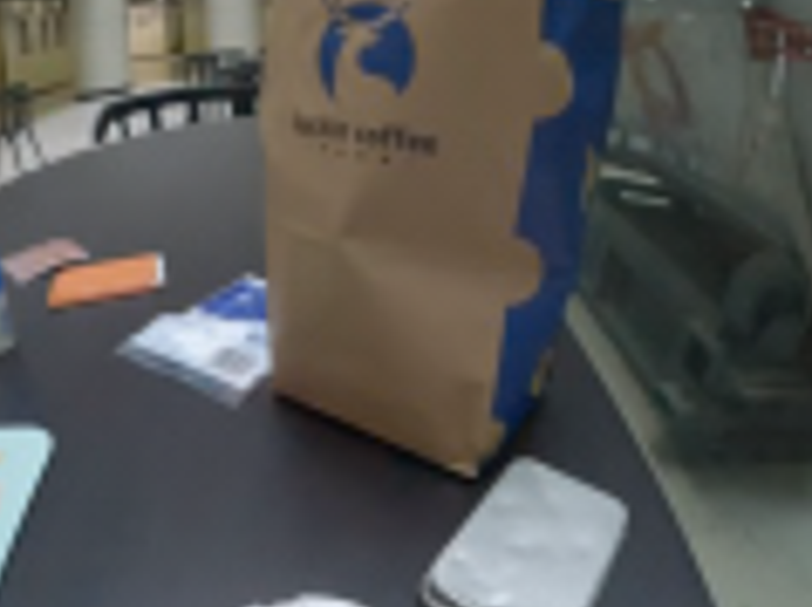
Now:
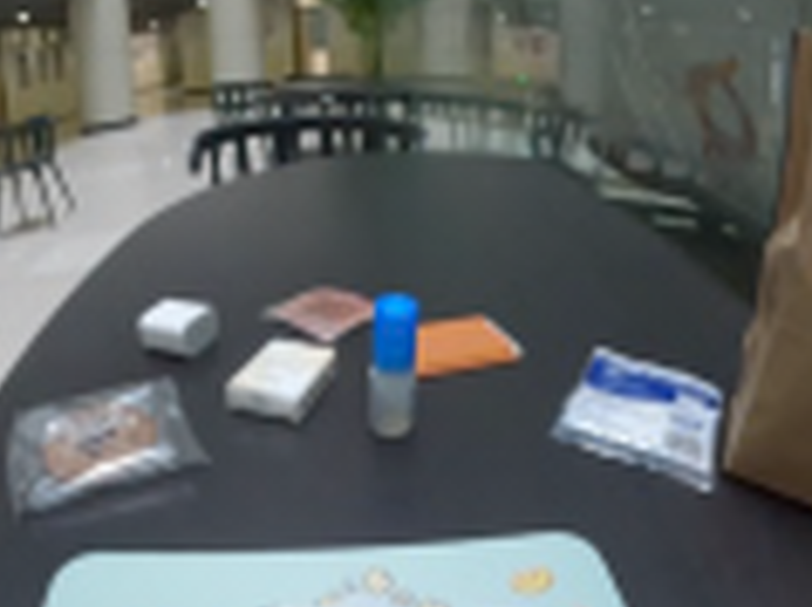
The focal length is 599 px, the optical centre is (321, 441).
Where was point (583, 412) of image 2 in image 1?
[157, 332]
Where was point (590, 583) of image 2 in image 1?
[24, 467]
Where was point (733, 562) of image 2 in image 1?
[187, 472]
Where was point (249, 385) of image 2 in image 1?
out of view
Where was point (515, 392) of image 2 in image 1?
[122, 316]
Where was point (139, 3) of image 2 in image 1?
out of view
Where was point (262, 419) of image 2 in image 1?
out of view
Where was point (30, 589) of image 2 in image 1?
out of view
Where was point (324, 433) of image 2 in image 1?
out of view
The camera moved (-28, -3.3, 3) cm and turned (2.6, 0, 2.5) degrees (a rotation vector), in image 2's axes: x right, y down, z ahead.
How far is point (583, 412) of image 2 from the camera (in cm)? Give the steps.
In image 1: (157, 332)
Lens distortion: too large to triangulate
Depth ≈ 35.8 cm
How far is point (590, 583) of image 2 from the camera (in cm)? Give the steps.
In image 1: (24, 467)
Lens distortion: too large to triangulate
Depth ≈ 25.4 cm
